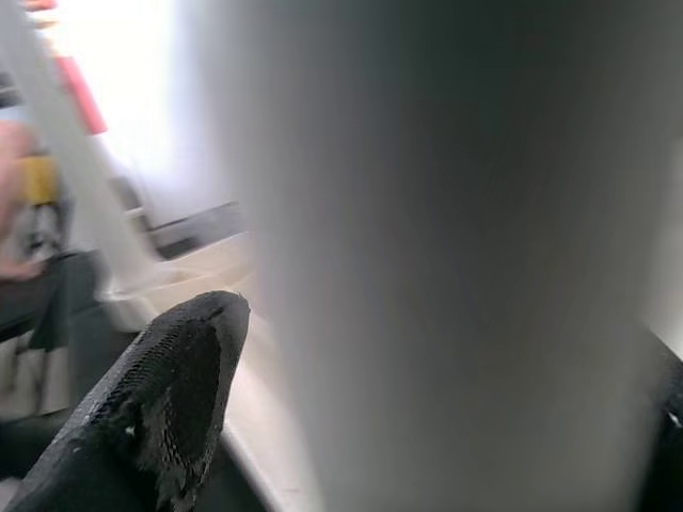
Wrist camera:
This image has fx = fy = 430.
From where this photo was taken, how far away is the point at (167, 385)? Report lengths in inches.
2.6 inches

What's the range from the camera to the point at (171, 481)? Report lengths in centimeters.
6.5 centimeters

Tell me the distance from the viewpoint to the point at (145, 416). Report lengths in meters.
0.063 meters

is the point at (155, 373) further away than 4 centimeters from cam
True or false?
true

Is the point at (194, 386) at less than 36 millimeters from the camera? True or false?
false

